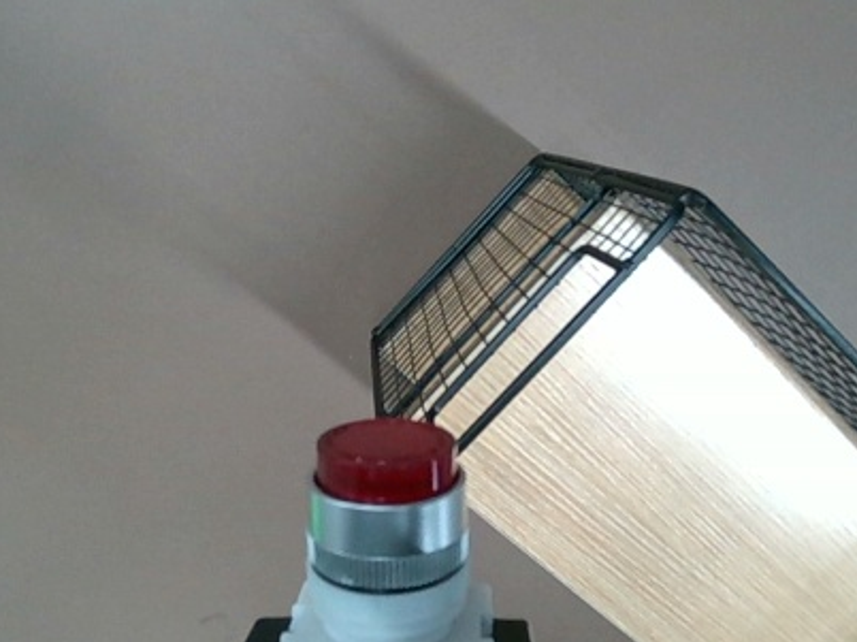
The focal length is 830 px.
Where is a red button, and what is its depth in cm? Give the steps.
Position in the image: (372, 459)
Endpoints: (318, 461), (455, 461)
Size in the image = 455 - 318 = 137 px
True size ~ 2.2 cm
Distance = focal length * true size / size in the image = 830 * 2.2 / 137 = 13.3 cm
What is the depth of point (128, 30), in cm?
46.5
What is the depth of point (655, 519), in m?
0.403
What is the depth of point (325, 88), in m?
0.482
